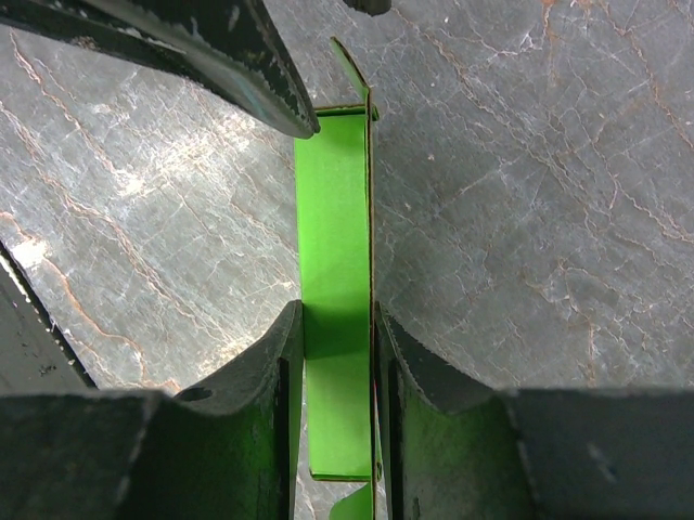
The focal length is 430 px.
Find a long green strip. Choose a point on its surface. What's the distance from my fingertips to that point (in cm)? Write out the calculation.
Where the fingertips would meet: pixel (338, 312), depth ~ 14.9 cm
Long green strip: pixel (331, 159), depth ~ 12.7 cm
Ahead = object depth - fingertip depth = 12.7 - 14.9 = -2.2 cm
Right of the fingertips ~ -0.2 cm
Down from the fingertips ~ -4.8 cm
Distance = sqrt(ahead**2 + right**2 + down**2) = sqrt((-2.2)**2 + (-0.2)**2 + (-4.8)**2) = 5.3 cm
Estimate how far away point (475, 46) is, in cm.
19.7
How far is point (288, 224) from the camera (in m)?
0.215
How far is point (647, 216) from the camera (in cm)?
20.8
